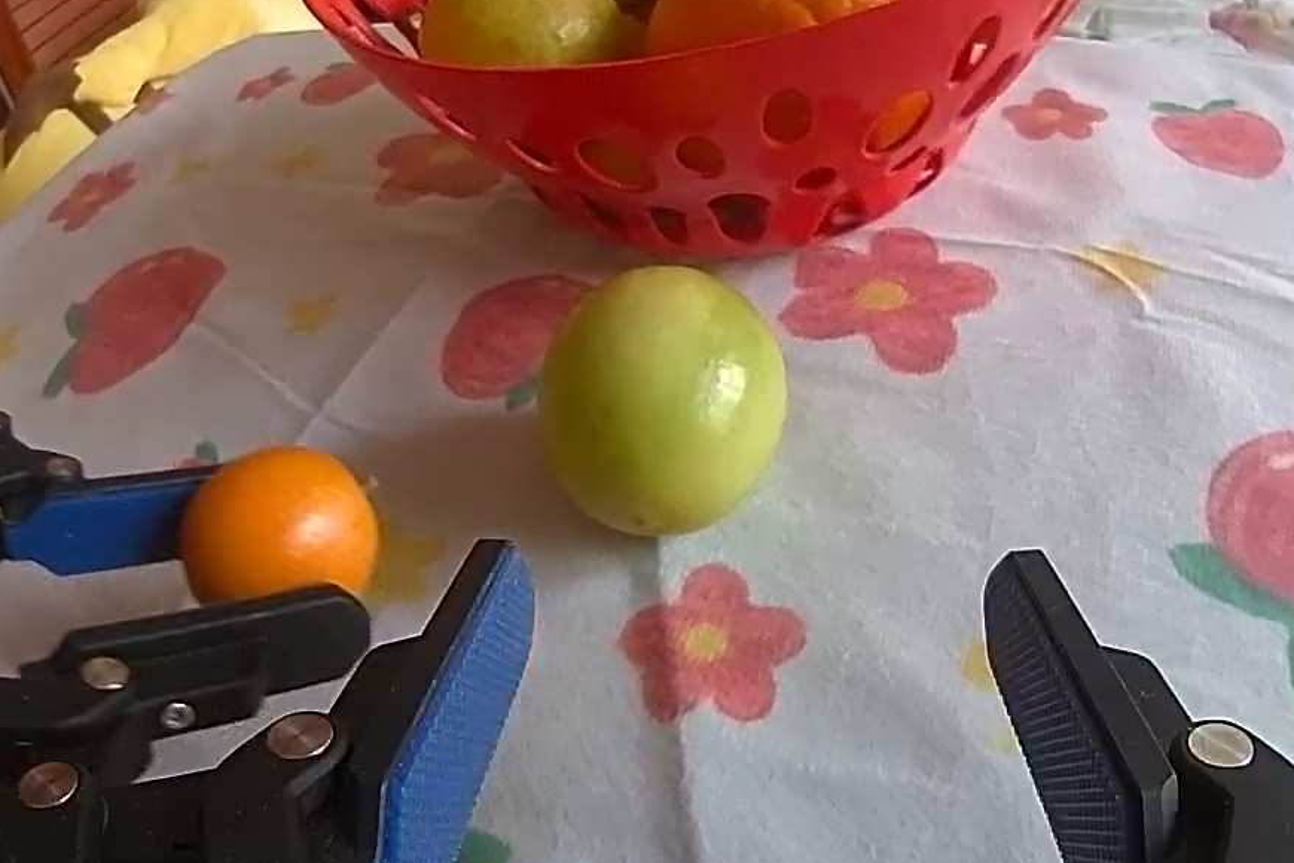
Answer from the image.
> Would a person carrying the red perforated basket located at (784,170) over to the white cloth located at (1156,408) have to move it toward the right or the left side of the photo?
right
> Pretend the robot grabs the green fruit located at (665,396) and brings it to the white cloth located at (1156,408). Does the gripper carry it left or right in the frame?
right
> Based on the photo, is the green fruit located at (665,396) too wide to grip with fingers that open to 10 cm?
no
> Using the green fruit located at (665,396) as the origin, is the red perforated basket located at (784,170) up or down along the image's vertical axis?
up
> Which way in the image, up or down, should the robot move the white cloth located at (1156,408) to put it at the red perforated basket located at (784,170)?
up
